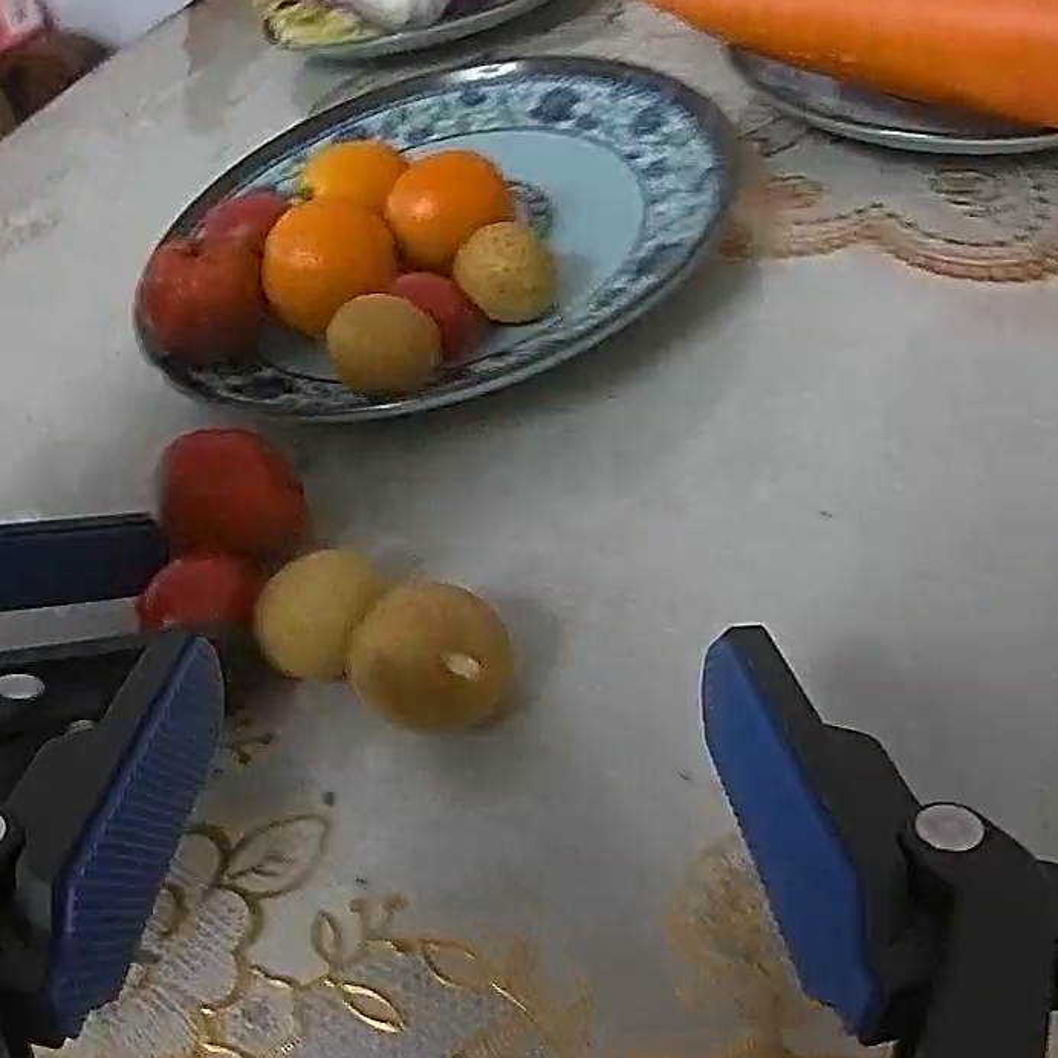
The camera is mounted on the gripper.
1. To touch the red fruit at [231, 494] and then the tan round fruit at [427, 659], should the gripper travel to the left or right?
right
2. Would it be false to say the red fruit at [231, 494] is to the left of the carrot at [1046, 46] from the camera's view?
no
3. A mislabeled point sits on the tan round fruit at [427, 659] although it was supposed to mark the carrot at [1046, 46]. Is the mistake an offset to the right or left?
left
